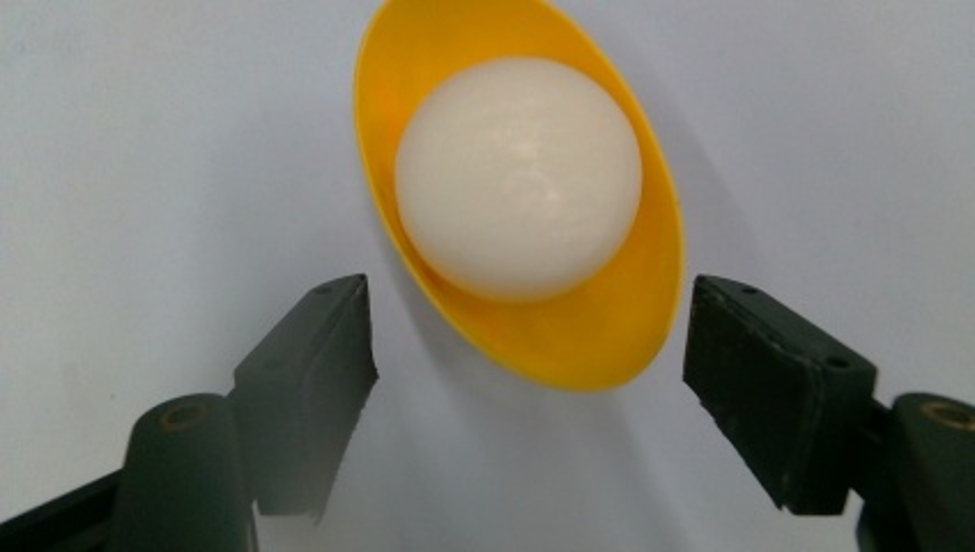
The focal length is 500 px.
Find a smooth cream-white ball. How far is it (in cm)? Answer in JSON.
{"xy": [518, 171], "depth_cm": 12.1}
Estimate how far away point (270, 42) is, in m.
0.21
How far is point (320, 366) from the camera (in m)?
0.07
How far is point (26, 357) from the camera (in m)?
0.19
